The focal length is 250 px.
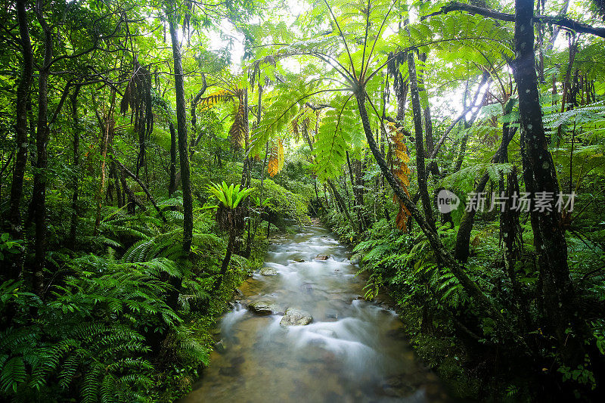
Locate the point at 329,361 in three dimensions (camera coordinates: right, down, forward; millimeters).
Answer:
(381, 2266, 3549)

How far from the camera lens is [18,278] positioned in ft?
7.55

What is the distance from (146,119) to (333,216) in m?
10.8

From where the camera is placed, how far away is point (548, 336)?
7.25ft

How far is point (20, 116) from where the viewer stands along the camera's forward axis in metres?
2.25

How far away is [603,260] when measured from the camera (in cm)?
244

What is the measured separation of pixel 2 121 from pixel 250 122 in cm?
930

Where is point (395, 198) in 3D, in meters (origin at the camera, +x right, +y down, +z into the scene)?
(1.15, -0.04, 3.07)

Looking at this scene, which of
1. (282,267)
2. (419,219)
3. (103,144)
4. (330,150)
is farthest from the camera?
(282,267)

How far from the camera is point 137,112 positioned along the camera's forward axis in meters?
3.39

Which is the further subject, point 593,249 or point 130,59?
point 130,59

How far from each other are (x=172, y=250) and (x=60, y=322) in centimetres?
134

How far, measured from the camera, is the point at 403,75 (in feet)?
11.2

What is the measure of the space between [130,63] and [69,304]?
3132 millimetres

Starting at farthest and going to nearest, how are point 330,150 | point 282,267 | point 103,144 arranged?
point 282,267, point 103,144, point 330,150

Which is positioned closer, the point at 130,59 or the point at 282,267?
the point at 130,59

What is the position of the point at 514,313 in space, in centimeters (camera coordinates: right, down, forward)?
(222, 117, 261)

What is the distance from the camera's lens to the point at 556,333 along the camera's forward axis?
6.76 feet

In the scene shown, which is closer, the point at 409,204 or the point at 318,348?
the point at 409,204

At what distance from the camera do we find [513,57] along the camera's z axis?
2373 mm

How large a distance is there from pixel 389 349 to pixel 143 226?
4707mm

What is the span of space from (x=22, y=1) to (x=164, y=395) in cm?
390

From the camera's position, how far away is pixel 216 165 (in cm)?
879
